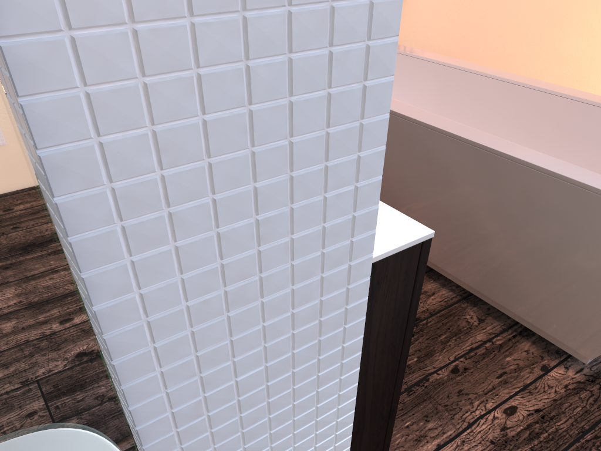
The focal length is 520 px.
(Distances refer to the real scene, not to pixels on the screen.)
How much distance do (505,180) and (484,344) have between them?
599 millimetres

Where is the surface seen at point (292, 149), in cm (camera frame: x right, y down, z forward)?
(0, -4, 24)

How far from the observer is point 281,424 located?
373 millimetres

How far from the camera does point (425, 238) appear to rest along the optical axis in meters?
0.81

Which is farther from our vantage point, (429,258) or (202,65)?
(429,258)

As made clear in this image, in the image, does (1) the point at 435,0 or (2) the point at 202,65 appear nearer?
(2) the point at 202,65

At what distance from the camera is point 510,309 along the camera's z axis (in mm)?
1846

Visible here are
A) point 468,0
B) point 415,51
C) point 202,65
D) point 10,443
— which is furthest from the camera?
point 468,0

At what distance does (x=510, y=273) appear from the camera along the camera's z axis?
5.77 ft

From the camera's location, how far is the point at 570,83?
358 centimetres

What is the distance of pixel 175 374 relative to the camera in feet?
0.91

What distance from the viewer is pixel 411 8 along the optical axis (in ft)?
14.7

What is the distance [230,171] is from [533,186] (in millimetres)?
1510

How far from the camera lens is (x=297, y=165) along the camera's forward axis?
0.25 m

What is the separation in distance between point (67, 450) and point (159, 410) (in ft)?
0.19

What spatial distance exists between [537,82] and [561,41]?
5.52 ft

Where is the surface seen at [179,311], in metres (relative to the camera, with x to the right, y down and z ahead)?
(-0.06, 0.03, 0.25)

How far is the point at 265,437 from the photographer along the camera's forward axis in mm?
370

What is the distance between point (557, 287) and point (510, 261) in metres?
0.17

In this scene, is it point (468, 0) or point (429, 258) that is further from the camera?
point (468, 0)

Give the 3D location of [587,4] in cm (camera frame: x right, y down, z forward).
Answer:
(184, -155, 333)

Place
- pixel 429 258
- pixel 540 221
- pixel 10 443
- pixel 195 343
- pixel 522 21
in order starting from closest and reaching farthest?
1. pixel 10 443
2. pixel 195 343
3. pixel 540 221
4. pixel 429 258
5. pixel 522 21

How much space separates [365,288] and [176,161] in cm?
17
